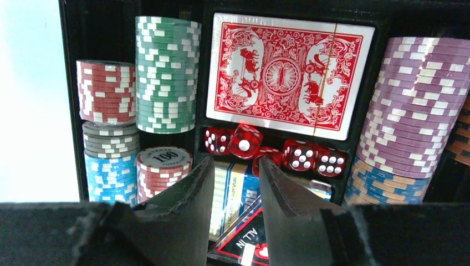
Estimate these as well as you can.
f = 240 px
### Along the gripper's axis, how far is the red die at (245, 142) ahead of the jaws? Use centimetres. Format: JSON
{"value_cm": 1.1}

